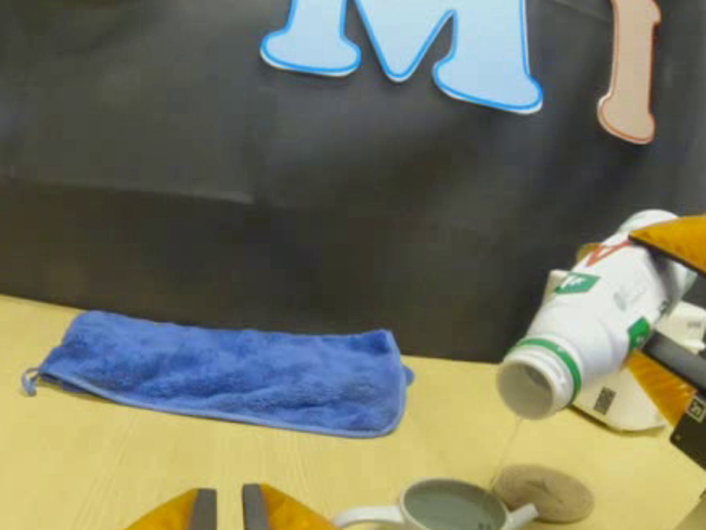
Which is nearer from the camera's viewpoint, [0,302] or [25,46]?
[25,46]

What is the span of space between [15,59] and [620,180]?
0.962 m

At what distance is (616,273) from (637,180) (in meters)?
0.685

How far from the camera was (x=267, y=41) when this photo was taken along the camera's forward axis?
640 millimetres

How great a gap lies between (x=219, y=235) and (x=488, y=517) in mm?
540

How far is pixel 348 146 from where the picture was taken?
68.8 cm

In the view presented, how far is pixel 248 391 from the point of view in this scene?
19.30 inches

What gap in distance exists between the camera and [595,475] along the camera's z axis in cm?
44.9

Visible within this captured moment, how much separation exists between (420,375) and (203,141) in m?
0.456

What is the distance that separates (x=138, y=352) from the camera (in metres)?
0.472

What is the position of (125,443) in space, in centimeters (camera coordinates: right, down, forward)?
(-17.3, 16.2, 36.3)

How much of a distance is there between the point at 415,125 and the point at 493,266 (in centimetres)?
25.8

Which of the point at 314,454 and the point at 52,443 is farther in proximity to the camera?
the point at 314,454

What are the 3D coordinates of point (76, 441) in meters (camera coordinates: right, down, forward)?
(-0.206, 0.158, 0.341)

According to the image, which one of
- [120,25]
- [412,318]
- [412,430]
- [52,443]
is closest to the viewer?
[52,443]

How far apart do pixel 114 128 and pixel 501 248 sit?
58.0 cm

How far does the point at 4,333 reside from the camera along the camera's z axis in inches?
20.04

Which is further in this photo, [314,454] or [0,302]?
[0,302]

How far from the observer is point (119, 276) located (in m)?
0.662

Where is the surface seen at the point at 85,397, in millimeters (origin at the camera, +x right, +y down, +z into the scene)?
(-239, 140, 418)

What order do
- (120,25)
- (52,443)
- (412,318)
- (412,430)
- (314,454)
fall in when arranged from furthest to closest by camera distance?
(412,318)
(120,25)
(412,430)
(314,454)
(52,443)

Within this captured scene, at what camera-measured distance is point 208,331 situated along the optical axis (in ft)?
1.934

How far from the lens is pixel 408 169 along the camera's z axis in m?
0.711
